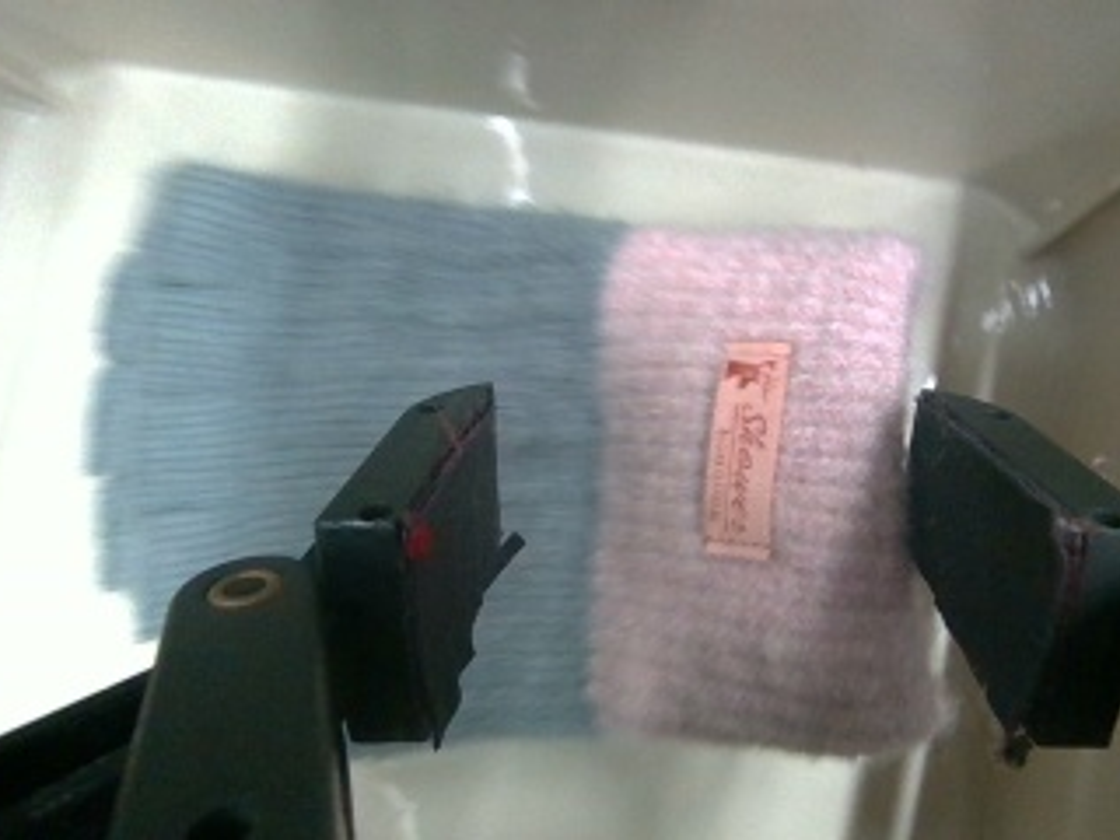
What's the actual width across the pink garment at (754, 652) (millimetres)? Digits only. 42
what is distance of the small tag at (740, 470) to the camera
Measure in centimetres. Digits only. 10.2
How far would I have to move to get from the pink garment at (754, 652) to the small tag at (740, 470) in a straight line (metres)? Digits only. 0.024
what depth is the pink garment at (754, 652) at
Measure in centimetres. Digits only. 9.7
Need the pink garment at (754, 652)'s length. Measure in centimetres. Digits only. 7.9
